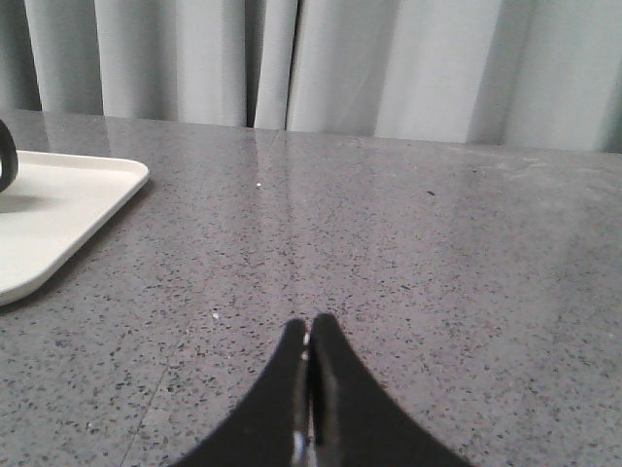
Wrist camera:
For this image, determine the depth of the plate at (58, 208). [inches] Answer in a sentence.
Looking through the camera, the plate at (58, 208) is about 14.3 inches away.

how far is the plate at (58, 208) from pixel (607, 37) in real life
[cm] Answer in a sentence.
The segment joining pixel (607, 37) and the plate at (58, 208) has a length of 62.0 centimeters.

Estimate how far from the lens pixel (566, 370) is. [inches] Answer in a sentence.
Pixel (566, 370) appears at a camera distance of 9.5 inches.

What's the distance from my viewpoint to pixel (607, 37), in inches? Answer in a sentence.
From the lens, pixel (607, 37) is about 22.6 inches away.

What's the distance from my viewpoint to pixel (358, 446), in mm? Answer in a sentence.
In camera coordinates, pixel (358, 446) has a depth of 65 millimeters.

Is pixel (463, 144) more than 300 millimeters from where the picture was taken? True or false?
true

